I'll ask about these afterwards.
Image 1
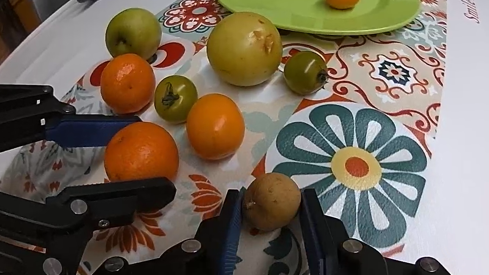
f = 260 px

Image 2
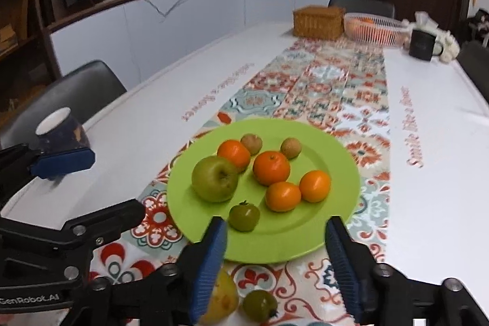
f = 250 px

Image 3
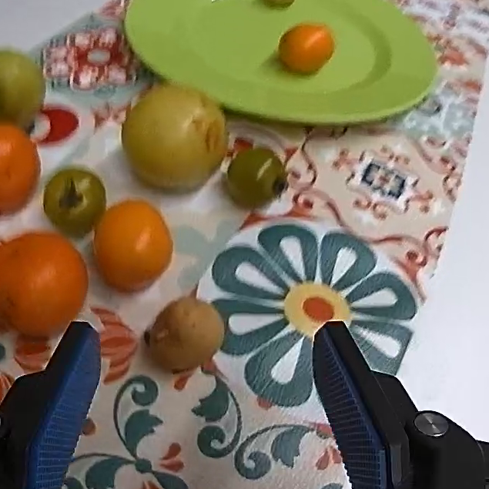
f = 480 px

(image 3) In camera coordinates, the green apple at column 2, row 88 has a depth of 221 mm.
